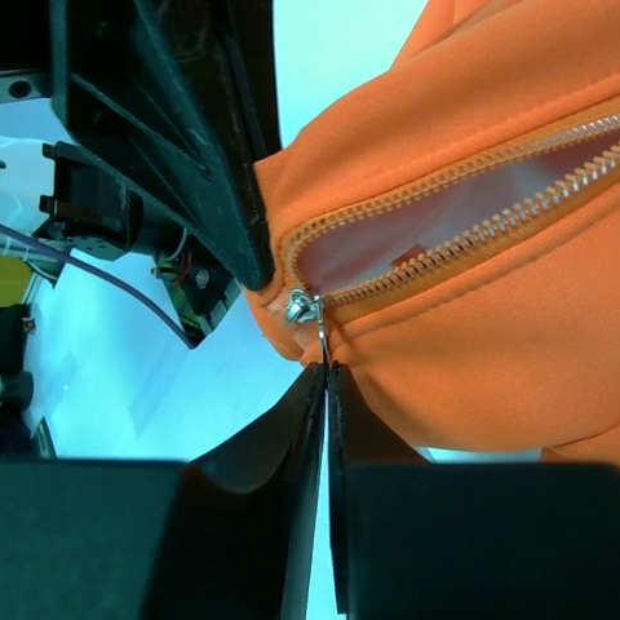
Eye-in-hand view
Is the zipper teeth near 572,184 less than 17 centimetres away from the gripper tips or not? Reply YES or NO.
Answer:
YES
